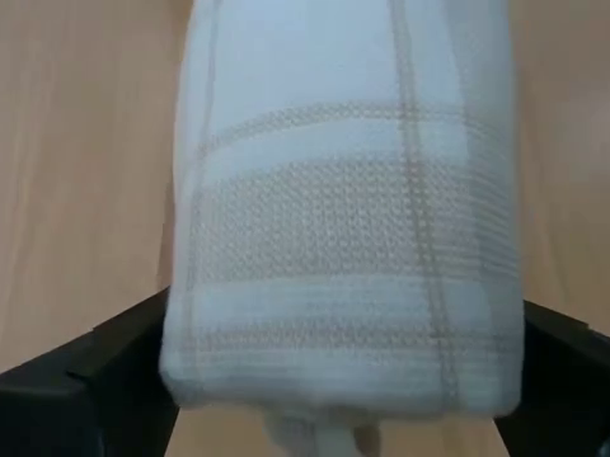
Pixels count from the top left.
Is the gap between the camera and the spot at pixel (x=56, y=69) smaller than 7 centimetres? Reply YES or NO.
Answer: NO.
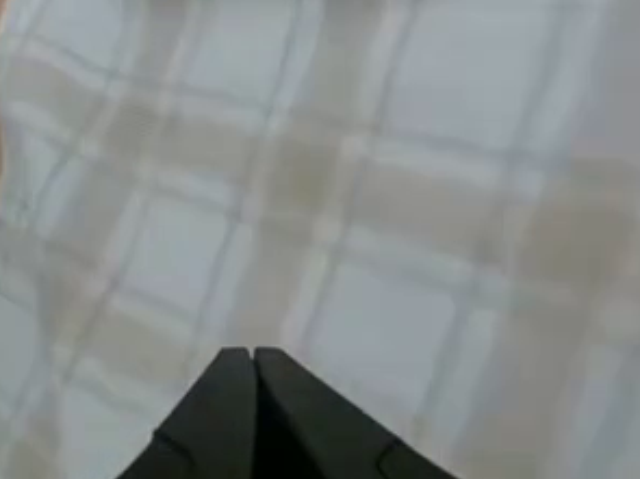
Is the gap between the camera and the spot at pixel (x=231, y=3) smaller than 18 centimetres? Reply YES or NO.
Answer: NO.
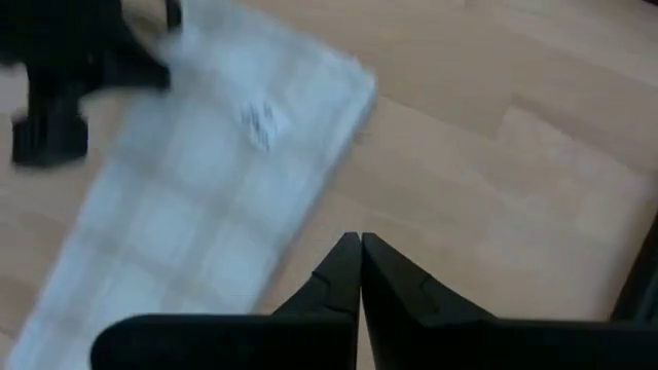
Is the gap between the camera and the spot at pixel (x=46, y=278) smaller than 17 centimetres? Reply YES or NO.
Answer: NO.
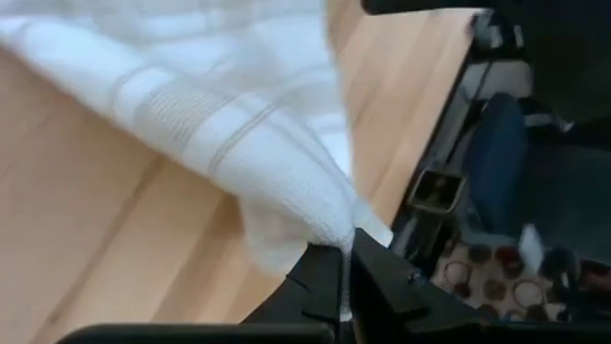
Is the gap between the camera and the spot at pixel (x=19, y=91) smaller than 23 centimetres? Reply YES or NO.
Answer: YES.
